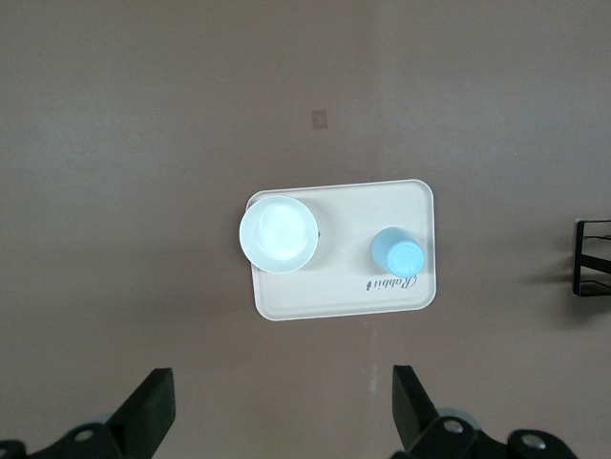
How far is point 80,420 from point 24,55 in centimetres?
61.0

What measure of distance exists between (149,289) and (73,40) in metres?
0.41

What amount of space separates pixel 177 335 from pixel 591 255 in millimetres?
718

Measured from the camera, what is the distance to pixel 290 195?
1.974 feet

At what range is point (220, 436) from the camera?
2.160 ft

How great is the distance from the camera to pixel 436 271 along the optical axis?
625mm

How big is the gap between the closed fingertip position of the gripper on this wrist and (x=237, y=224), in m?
0.46

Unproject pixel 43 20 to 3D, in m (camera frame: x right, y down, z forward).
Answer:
(-0.403, -0.324, 0.560)

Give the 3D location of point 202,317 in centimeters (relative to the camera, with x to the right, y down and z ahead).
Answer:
(-18.0, 14.3, 62.9)

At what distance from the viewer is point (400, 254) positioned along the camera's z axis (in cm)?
53.0

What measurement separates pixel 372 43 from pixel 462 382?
59.0 cm

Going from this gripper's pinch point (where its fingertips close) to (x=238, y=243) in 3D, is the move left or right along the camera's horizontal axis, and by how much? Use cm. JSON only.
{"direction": "left", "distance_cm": 10.6}

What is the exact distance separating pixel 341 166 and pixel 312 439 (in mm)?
484

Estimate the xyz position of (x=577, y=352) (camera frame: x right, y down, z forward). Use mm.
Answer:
(475, 210, 649)

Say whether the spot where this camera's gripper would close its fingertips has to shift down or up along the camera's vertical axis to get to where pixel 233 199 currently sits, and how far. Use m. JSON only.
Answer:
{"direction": "up", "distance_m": 0.118}

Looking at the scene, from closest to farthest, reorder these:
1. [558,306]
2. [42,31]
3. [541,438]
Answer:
[541,438], [42,31], [558,306]

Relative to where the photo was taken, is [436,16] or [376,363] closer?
[436,16]

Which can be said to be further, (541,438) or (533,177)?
(533,177)

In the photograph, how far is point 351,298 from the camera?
2.061 feet

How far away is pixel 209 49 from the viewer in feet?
1.86

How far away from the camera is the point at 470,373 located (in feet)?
2.13

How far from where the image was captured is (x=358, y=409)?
0.66 metres

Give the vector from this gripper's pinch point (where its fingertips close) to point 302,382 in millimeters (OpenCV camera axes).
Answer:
(-1, 199, 483)

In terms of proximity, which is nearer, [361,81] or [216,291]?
[361,81]

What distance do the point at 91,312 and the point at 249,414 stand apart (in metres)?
0.33

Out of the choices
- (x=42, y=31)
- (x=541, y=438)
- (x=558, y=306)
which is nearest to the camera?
(x=541, y=438)

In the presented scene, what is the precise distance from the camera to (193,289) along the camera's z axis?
0.62m
